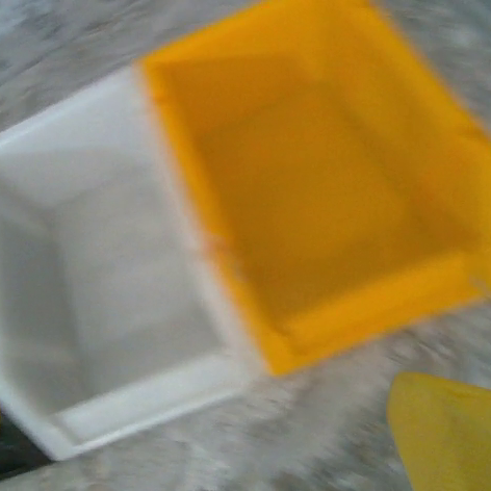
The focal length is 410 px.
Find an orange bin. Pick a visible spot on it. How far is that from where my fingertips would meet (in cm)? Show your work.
Where the fingertips would meet: at (192, 395), depth ≈ 9.3 cm
Orange bin: at (349, 189), depth ≈ 24.6 cm
Forward = object depth - fingertip depth = 24.6 - 9.3 = 15.3 cm
Right of the fingertips ≈ 9.7 cm
Down from the fingertips ≈ -6.7 cm
Distance = sqrt(forward^2 + right^2 + down^2) = sqrt(15.3^2 + 9.7^2 + (-6.7)^2) = 19.3 cm
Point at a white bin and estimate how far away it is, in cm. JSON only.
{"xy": [108, 334], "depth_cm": 26.3}
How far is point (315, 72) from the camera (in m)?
0.266
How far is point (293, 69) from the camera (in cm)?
25.8
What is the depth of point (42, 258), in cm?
27.0
